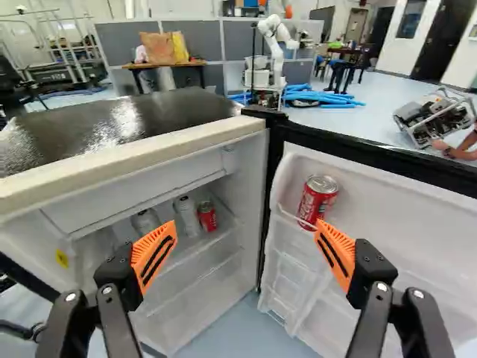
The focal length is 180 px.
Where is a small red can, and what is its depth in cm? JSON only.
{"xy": [206, 210], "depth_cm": 56.2}
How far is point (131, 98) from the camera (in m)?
0.43
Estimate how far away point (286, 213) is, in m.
0.36
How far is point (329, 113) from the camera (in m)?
2.81
